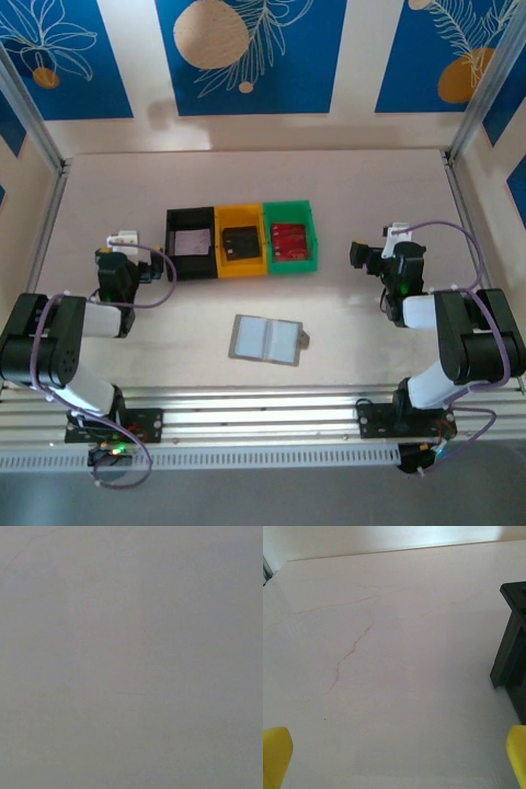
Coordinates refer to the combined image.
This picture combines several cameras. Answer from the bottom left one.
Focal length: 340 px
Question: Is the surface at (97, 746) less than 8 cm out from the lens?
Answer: No

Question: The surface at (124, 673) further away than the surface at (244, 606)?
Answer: No

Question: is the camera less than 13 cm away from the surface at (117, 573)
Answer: No

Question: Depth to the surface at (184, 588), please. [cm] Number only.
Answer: 24.5

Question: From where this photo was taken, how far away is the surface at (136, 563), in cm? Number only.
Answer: 26.5

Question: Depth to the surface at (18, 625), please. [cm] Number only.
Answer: 22.9

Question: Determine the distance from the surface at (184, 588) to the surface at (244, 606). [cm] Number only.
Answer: 4.1

